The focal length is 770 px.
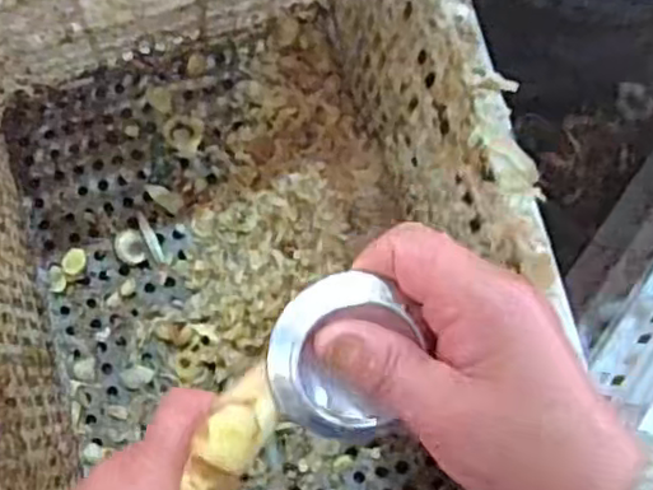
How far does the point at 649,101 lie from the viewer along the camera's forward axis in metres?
0.788

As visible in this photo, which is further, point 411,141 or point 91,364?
point 91,364

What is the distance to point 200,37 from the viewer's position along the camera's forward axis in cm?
73.3

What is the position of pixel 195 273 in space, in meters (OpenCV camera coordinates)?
(-0.123, 0.026, 0.706)

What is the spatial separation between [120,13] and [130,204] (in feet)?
0.566

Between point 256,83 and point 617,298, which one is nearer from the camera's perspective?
point 617,298

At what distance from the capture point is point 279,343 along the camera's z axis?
28.6 centimetres

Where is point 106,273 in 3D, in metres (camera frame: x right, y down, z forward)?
(-0.207, 0.026, 0.698)

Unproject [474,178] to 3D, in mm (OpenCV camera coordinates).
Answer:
(83, -38, 499)

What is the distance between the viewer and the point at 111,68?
2.350ft

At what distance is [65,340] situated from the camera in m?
0.685

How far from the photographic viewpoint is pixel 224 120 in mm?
735

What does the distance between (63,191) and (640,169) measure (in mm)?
521

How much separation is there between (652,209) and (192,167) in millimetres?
382

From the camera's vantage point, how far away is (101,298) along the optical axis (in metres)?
0.695

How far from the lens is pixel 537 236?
46.1 cm

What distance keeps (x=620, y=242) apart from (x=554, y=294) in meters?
0.279

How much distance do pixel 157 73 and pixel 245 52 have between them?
86 mm

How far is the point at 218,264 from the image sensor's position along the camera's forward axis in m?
0.706

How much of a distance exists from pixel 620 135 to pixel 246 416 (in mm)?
606

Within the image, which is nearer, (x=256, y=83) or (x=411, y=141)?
(x=411, y=141)
